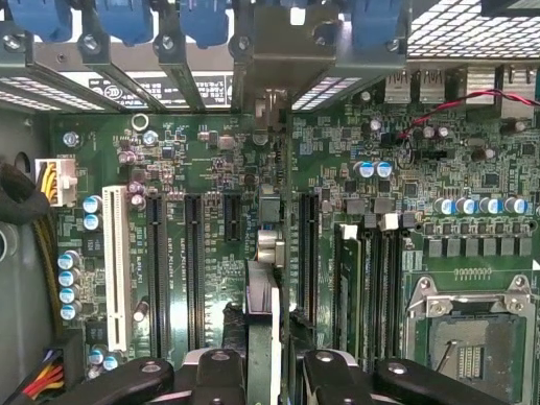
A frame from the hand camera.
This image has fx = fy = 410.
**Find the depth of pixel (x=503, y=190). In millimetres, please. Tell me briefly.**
Relative to the camera, pixel (x=503, y=190) sits at a depth of 237 mm.

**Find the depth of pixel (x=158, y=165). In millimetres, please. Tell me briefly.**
Relative to the camera, pixel (x=158, y=165) sits at a depth of 216 mm.

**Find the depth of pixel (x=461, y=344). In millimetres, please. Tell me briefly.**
Relative to the camera, pixel (x=461, y=344) sits at a depth of 241 mm.

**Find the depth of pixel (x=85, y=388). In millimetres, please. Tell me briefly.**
Relative to the camera, pixel (x=85, y=388) sits at a depth of 88 mm.

